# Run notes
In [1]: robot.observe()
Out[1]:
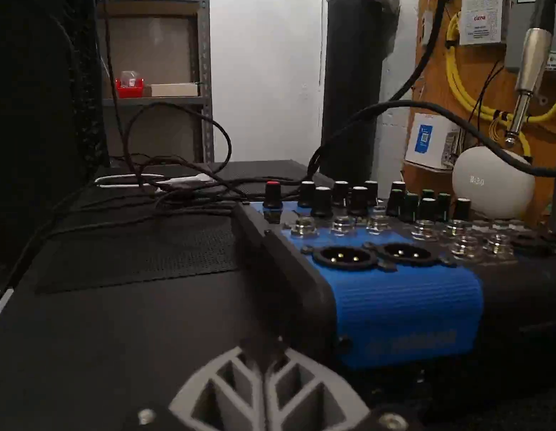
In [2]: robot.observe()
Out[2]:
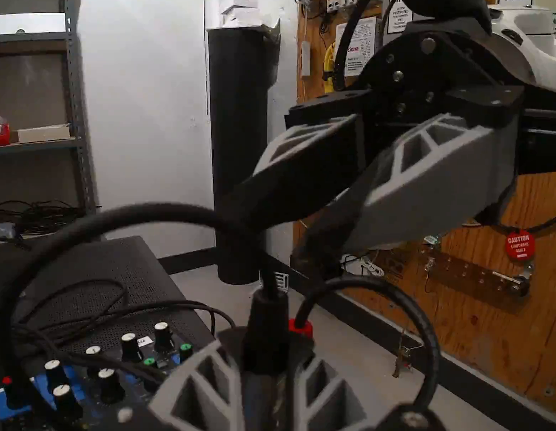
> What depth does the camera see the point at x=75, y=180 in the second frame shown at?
around 151.1 cm
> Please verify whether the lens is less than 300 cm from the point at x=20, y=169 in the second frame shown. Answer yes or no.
yes
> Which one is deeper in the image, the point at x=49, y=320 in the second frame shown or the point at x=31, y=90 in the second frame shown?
the point at x=31, y=90 in the second frame shown
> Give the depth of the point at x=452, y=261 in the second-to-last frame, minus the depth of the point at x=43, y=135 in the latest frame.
-108.1 cm
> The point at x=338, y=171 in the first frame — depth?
around 179.3 cm
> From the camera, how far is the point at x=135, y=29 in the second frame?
around 153.5 cm
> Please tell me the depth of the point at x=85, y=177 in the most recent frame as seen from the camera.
around 134.8 cm
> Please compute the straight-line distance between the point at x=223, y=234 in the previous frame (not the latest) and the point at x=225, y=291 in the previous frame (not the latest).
around 9.1 cm
